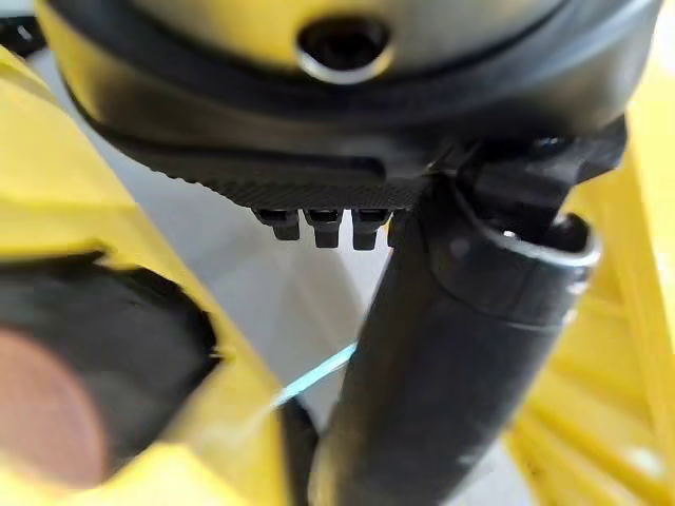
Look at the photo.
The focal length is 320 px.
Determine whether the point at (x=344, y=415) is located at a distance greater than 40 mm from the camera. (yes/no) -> yes
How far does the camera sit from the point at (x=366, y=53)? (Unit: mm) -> 46
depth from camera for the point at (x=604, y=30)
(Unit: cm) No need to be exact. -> 4
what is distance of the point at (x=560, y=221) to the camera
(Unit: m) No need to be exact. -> 0.07
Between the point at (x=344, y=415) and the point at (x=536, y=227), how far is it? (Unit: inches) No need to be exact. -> 3
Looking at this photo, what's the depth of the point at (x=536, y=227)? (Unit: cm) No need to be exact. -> 6
